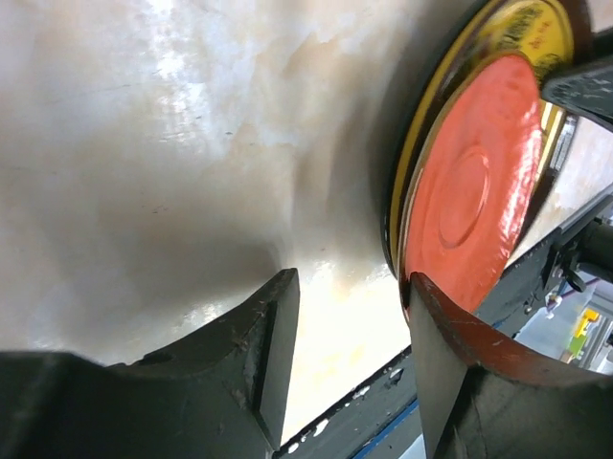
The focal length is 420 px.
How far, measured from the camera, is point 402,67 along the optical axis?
5.89 inches

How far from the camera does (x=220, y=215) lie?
12.5 centimetres

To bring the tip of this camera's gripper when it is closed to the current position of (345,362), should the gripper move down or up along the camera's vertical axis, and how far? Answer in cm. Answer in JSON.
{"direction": "down", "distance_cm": 5.0}

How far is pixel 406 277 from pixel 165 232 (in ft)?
0.27

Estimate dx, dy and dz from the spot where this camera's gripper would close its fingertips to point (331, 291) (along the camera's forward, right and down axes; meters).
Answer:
(0.030, -0.005, 0.007)

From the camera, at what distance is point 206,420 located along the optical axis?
2.10 inches

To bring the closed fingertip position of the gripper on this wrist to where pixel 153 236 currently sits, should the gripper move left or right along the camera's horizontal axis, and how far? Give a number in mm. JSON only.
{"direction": "left", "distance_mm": 56}

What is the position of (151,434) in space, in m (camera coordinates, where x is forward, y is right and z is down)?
(0.047, -0.017, 0.022)

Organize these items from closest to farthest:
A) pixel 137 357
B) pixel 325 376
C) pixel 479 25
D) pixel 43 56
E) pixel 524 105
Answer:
pixel 43 56 < pixel 137 357 < pixel 479 25 < pixel 524 105 < pixel 325 376

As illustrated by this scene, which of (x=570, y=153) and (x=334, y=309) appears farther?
(x=570, y=153)

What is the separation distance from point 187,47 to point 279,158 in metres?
0.04

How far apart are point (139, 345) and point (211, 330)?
4.4 cm

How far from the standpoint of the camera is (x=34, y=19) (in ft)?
0.27

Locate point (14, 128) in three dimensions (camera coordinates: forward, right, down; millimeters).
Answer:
(86, -56, -20)

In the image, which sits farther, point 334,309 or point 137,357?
point 334,309

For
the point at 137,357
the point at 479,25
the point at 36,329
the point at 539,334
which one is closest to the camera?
the point at 36,329

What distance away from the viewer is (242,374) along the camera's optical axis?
0.07 m

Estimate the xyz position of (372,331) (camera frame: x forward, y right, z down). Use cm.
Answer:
(21.8, 3.5, 5.4)

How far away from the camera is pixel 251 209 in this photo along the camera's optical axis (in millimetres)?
132

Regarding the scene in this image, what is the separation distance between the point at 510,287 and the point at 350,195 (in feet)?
0.86

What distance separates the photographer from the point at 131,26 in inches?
3.57

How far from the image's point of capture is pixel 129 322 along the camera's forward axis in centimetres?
12.1

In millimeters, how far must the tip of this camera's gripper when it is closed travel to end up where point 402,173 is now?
45

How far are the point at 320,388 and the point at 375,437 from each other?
0.338 feet

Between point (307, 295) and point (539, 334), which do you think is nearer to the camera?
point (307, 295)

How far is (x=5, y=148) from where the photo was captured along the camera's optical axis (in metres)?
0.09

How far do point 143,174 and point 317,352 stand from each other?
0.12 metres
